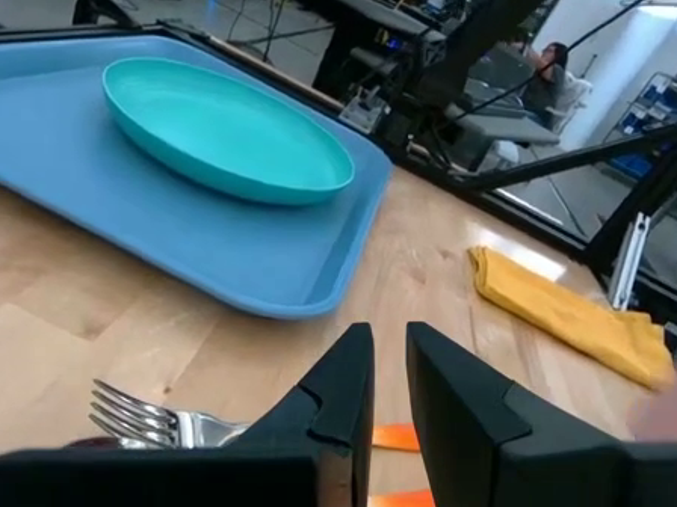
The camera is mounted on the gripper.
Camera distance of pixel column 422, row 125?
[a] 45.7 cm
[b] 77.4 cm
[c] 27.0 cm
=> b
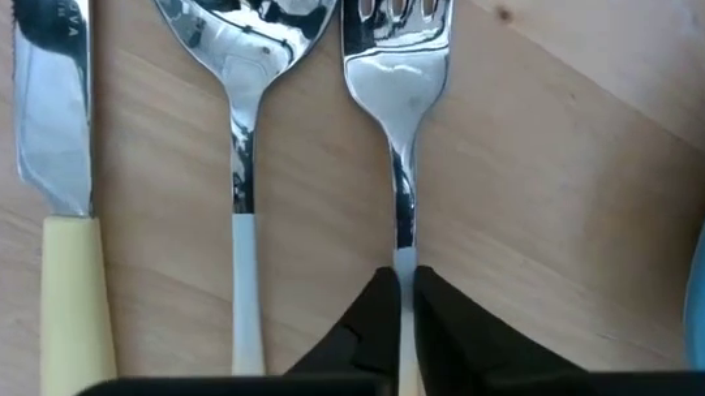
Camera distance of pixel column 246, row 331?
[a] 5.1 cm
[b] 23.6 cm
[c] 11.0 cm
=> c
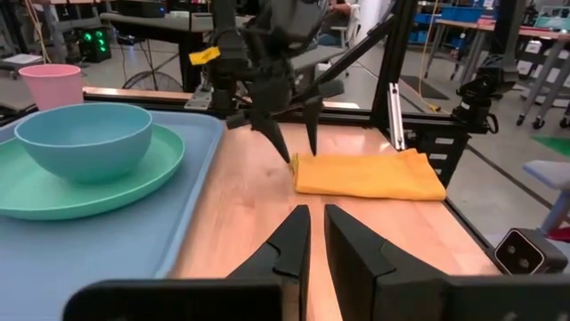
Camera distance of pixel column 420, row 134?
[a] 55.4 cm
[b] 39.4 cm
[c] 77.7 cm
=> c
